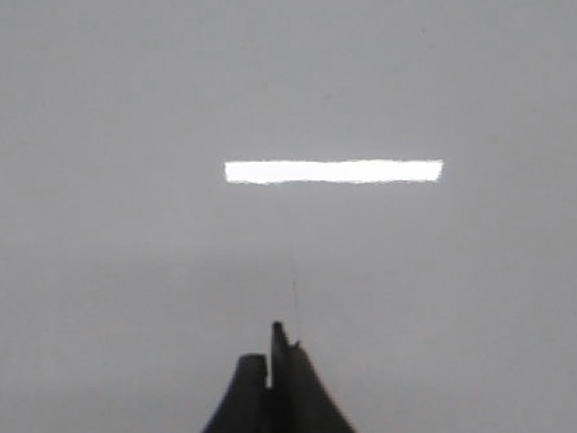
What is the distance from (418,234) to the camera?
309 mm

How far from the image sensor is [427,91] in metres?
0.310

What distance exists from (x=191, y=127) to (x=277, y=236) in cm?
6.7

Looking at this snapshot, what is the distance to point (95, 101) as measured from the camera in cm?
31.0

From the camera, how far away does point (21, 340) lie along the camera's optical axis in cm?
31.0

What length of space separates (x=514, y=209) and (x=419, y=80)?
75 mm

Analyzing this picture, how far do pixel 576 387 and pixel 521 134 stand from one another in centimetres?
12.1

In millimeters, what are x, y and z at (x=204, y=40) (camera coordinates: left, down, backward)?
(40, -84, -309)

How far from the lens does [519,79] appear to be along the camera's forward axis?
0.311 meters

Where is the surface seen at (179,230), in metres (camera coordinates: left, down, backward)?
(0.052, 0.007, -0.309)

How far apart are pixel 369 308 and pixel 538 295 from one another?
3.09 inches

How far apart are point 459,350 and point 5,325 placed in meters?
0.218

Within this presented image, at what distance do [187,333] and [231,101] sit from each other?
0.371ft

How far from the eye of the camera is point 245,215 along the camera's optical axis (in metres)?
0.309

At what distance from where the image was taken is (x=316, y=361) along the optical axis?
1.013 feet

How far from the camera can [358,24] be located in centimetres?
31.0

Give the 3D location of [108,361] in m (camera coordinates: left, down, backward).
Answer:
(0.087, 0.070, -0.309)

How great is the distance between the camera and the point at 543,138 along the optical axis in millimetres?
311
